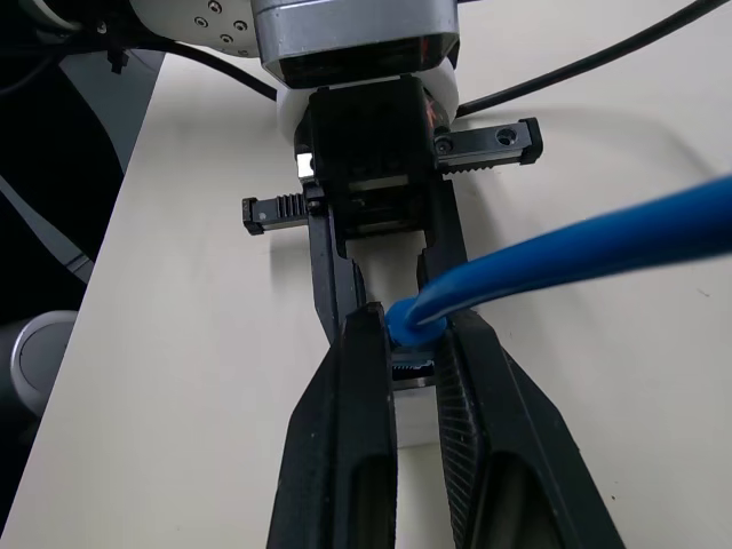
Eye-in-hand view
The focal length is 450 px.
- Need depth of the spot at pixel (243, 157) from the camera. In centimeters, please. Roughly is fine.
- 22 cm.
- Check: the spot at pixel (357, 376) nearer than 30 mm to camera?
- No.
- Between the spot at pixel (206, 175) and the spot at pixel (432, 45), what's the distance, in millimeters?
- 151 mm.
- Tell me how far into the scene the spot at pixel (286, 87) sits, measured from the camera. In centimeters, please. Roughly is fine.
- 12 cm.
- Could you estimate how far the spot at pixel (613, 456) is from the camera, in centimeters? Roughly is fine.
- 13 cm.
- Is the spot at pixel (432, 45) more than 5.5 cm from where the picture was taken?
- Yes.
